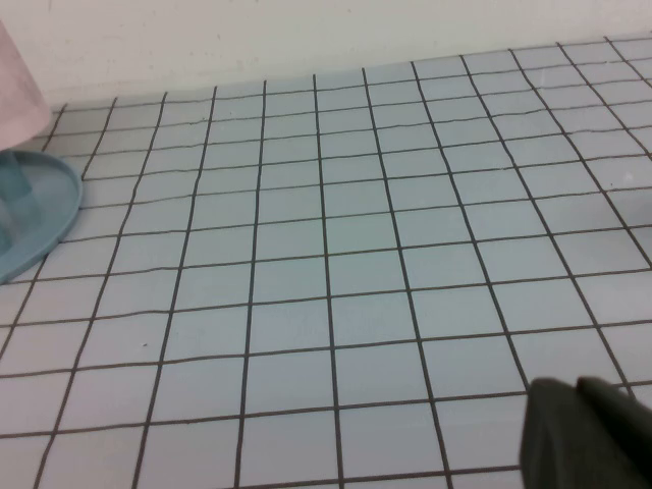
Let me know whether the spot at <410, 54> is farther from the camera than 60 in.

no

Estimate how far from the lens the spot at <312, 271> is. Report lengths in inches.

14.9 in

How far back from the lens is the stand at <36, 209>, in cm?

44.3 cm

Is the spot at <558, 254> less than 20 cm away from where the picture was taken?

no

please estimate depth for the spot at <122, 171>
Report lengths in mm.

478 mm

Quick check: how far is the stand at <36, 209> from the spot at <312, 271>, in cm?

21.2 cm

